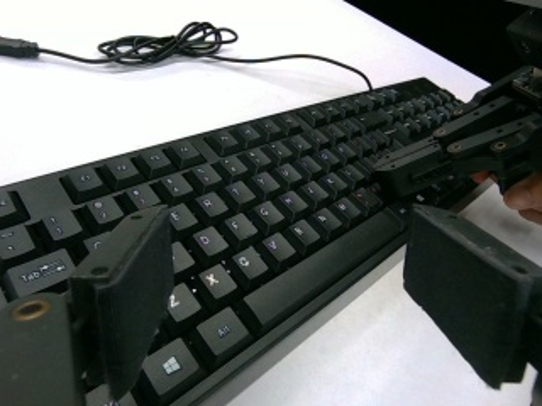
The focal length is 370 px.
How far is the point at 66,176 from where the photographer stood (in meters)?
0.169

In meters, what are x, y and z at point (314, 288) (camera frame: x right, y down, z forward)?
(0.020, 0.039, 0.170)

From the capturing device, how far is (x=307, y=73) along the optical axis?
375 millimetres

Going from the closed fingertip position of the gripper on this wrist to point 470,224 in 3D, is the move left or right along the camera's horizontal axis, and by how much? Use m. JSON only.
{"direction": "right", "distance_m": 0.040}

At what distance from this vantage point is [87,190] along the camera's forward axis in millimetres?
166

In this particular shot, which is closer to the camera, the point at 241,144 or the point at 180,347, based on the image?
the point at 180,347

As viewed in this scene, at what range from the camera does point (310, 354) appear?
0.167 meters

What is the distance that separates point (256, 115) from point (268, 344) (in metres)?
0.191

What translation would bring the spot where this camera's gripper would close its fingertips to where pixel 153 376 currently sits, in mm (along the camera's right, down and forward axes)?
(-48, 53, 12)

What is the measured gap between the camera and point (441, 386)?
175 mm

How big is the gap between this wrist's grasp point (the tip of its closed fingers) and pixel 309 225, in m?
0.081

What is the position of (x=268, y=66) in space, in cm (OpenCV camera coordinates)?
(-0.3, -13.5, 36.1)

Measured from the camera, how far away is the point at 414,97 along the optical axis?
35.8 cm

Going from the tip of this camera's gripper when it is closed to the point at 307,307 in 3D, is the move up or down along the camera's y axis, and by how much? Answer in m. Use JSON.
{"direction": "down", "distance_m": 0.041}

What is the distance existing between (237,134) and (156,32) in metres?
0.191

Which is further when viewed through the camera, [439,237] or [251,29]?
[251,29]

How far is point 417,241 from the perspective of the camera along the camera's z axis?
95mm

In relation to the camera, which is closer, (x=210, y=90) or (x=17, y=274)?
(x=17, y=274)

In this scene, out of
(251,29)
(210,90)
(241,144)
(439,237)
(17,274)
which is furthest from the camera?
(251,29)

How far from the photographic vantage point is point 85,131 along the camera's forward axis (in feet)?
0.738

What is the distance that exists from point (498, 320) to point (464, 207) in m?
0.238

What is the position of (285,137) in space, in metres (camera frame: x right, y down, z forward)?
(0.010, -0.044, 0.247)

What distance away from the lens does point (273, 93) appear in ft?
1.064

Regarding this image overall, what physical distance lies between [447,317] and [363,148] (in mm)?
189

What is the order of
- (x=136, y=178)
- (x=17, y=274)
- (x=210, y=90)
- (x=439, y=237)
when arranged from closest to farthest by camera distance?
(x=439, y=237) < (x=17, y=274) < (x=136, y=178) < (x=210, y=90)

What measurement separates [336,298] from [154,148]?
125mm

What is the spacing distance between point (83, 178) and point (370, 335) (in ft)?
0.519
